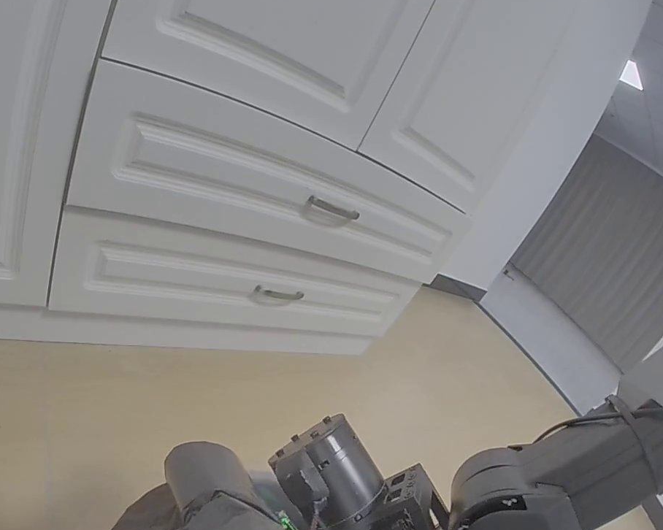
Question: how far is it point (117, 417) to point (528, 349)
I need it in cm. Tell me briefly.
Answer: The distance from point (117, 417) to point (528, 349) is 243.3 centimetres.

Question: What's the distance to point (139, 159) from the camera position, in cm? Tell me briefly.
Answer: From the viewpoint of this photo, point (139, 159) is 42.3 centimetres away.

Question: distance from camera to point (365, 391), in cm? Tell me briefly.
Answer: The distance from the camera to point (365, 391) is 90.5 centimetres.

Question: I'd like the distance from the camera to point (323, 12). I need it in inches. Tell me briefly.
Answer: The camera sees point (323, 12) at a depth of 18.3 inches.

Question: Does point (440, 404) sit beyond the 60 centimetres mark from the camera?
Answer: Yes.

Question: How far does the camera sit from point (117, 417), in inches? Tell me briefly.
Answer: Point (117, 417) is at a depth of 18.1 inches.

